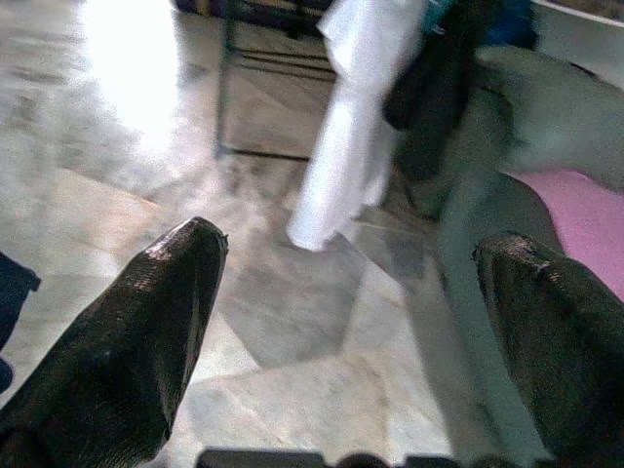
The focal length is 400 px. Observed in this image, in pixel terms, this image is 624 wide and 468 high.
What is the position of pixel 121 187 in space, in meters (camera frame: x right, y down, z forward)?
(-0.547, -0.118, 1.129)

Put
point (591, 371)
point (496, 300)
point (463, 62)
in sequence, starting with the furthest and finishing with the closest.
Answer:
point (463, 62)
point (496, 300)
point (591, 371)

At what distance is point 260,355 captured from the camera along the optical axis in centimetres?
86.7

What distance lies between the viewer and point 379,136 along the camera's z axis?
970 mm

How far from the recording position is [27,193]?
1.043 metres

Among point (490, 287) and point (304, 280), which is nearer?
point (490, 287)

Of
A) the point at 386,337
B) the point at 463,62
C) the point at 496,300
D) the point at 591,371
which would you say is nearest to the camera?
the point at 591,371

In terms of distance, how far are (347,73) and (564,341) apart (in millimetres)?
673

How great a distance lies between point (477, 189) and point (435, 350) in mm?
396

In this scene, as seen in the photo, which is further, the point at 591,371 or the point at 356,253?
the point at 356,253

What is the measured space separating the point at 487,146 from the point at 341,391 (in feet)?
2.109

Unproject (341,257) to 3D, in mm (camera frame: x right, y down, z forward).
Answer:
(83, 81, 1101)

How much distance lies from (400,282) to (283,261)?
32.4cm

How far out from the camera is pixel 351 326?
0.956 meters

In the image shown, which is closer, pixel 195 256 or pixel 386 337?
pixel 195 256

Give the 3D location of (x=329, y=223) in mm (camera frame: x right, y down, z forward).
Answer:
(43, -12, 991)

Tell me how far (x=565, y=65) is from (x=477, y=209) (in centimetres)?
42.9

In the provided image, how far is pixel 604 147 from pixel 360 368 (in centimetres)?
70.7

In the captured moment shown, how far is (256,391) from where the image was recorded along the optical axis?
31.97 inches

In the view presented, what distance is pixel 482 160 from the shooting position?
92.3 centimetres

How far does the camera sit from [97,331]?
0.059 meters

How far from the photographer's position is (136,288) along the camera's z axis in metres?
0.066

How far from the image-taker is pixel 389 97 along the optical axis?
2.782 feet
